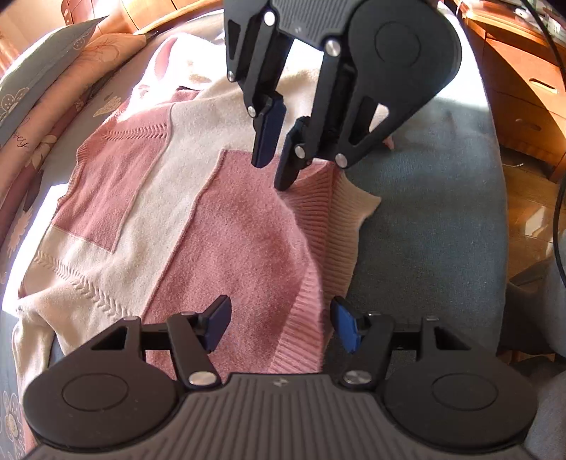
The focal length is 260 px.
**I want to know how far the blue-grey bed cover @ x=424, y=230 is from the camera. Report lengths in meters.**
~0.163 meters

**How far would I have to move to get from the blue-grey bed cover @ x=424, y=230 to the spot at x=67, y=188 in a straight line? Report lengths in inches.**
~20.6 inches

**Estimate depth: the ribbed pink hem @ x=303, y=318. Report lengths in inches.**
~6.2 inches

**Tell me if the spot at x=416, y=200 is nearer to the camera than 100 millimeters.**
no

